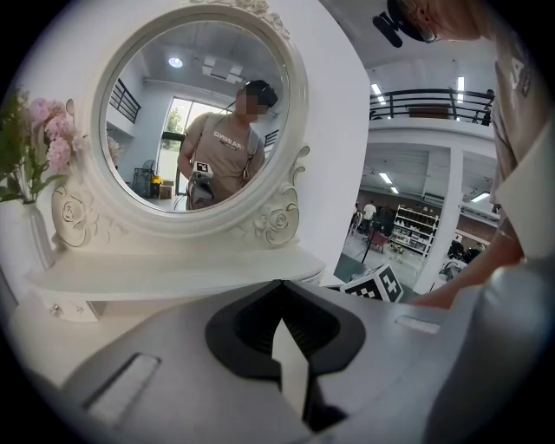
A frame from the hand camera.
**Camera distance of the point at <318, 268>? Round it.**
13 in, roughly.

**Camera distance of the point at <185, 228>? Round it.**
9 in, roughly.

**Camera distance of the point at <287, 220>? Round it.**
15 in, roughly.

